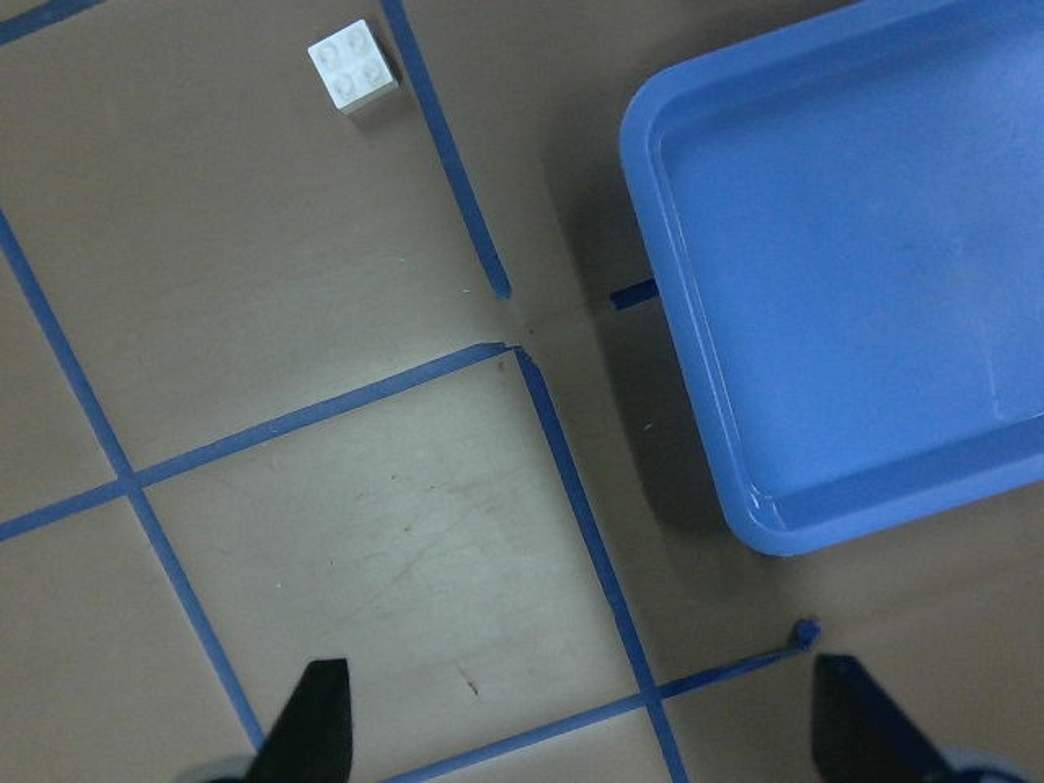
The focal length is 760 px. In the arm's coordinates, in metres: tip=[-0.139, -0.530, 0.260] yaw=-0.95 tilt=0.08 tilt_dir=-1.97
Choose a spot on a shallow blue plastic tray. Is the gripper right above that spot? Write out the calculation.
Shallow blue plastic tray: pixel (836, 172)
Where the gripper would land: (529, 406)
Offset right in the picture ≈ 0.166 m
Offset up in the picture ≈ 0.126 m
Picture right, in the arm's axes = (cos(yaw), sin(yaw)) = (cos(-0.95), sin(-0.95)) = (0.582, -0.813)
Picture up, in the arm's axes = (-sin(yaw), cos(yaw)) = (0.813, 0.582)
Move = offset right · picture right + offset up · picture up = 0.166 · (0.582, -0.813) + 0.126 · (0.813, 0.582) = (0.199, -0.062) m
New position = tip + move = (-0.139, -0.530) + (0.199, -0.062) = (0.060, -0.592) m
Distance to move = √(0.199² + (-0.062)²) = 0.208 m
Lined up (within 0.02 m)? 0.208 ≥ 0.02, so no
